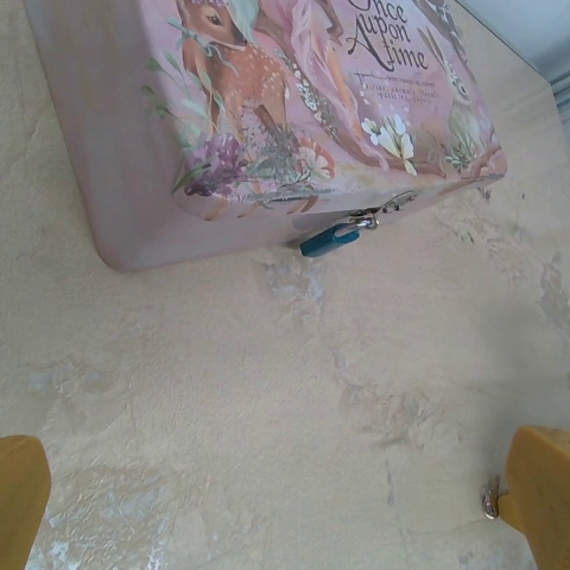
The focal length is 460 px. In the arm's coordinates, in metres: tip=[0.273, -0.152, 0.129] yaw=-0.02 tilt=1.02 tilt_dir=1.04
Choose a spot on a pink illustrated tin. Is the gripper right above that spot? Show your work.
Pink illustrated tin: pixel (285, 95)
Spot straight below the gripper: (85, 458)
Gap right in the image ≈ 0.025 m
Gap up in the image ≈ 0.128 m
Image right, in the arm's axes = (cos(yaw), sin(yaw)) = (cos(-0.02), sin(-0.02)) = (1.000, -0.020)
Image up, in the arm's axes = (-sin(yaw), cos(yaw)) = (0.020, 1.000)
Move = gap right × image right + gap up × image up = 0.025 × (1.000, -0.020) + 0.128 × (0.020, 1.000) = (0.028, 0.128) m
New position = tip + move = (0.273, -0.152) + (0.028, 0.128) = (0.301, -0.024) m
Length of the move = √(0.028² + 0.128²) = 0.131 m
Lined up (within 0.02 m)? 0.131 ≥ 0.02, so no
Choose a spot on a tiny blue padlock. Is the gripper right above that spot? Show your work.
Tiny blue padlock: pixel (328, 239)
Spot straight below the gripper: (85, 458)
Gap right in the image ≈ 0.101 m
Gap up in the image ≈ 0.112 m
Image right, in the arm's axes = (cos(yaw), sin(yaw)) = (cos(-0.02), sin(-0.02)) = (1.000, -0.020)
Image up, in the arm's axes = (-sin(yaw), cos(yaw)) = (0.020, 1.000)
Move = gap right × image right + gap up × image up = 0.101 × (1.000, -0.020) + 0.112 × (0.020, 1.000) = (0.103, 0.110) m
New position = tip + move = (0.273, -0.152) + (0.103, 0.110) = (0.376, -0.042) m
Length of the move = √(0.103² + 0.110²) = 0.151 m
Lined up (within 0.02 m)? 0.151 ≥ 0.02, so no
